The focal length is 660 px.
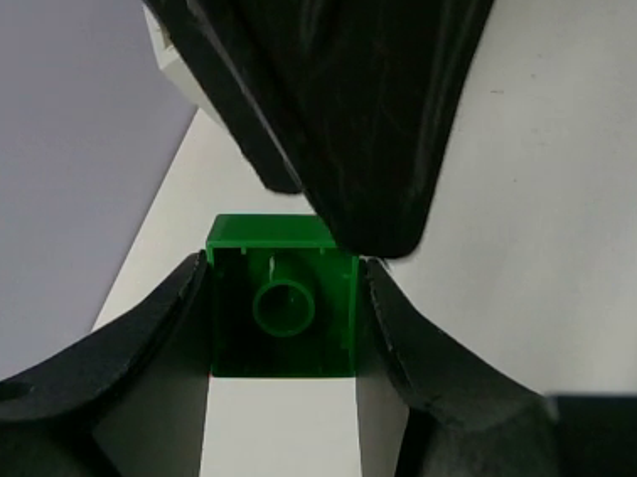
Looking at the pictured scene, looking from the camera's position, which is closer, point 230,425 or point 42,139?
point 230,425

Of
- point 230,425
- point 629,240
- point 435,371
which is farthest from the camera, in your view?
point 230,425

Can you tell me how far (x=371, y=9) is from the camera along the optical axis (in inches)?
3.47

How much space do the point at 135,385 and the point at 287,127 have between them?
0.129ft

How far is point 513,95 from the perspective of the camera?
49.4cm

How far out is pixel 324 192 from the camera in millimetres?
95

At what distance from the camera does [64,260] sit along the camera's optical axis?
587 millimetres

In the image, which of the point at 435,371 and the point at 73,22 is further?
the point at 73,22

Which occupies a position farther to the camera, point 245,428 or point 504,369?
point 245,428

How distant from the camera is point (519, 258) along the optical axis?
432mm

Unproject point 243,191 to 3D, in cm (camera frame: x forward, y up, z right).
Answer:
(59.4, 4.3, -6.8)

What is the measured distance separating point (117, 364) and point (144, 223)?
57.8 centimetres

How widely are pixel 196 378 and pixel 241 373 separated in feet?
0.075

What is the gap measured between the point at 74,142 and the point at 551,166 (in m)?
0.404

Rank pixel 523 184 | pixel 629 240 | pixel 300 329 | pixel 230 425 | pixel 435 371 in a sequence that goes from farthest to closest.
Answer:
1. pixel 230 425
2. pixel 523 184
3. pixel 629 240
4. pixel 300 329
5. pixel 435 371

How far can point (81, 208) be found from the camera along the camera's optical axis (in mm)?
596

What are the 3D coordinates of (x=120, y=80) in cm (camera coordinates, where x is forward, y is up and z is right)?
(61.7, 15.1, -18.9)

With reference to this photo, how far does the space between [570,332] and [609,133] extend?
141mm

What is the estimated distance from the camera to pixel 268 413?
47.5 centimetres

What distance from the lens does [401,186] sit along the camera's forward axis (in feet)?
0.317

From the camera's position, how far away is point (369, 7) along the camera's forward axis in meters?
0.088

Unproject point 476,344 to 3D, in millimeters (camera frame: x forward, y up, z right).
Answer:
(422, -66, 99)
